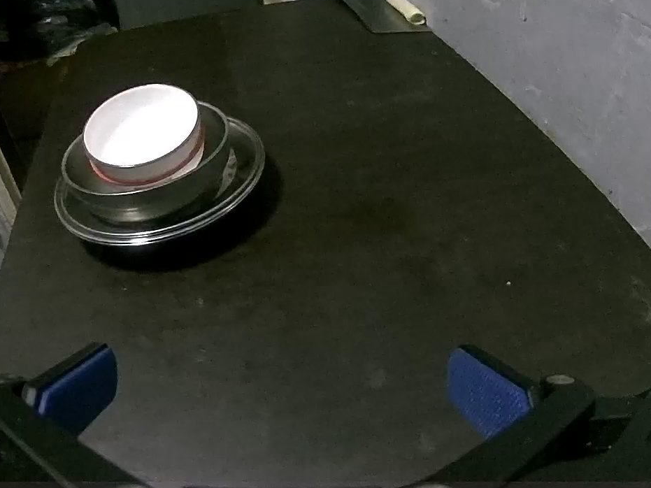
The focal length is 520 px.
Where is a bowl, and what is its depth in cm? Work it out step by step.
Pixel: (145, 130)
Opposite edges: (89, 160), (198, 110)
Size in the image = √((198 - 89)² + (160 - 110)²) = 120 px
Actual size ≈ 8.5 cm
Distance from the camera = focal length · actual size / size in the image = 520 · 8.5 / 120 = 36.8 cm
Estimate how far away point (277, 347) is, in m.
0.295
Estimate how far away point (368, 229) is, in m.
0.362
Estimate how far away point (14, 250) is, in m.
0.382
